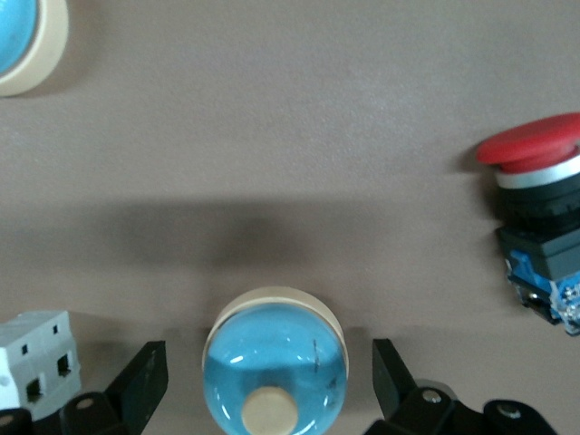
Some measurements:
Question: The gripper needs to line up with the blue bell at x=274, y=367; what side-to-side move does that take?
Answer: right by 0.4 cm

Question: The blue bell at x=274, y=367 is how far from the camera?
Answer: 12.6 cm

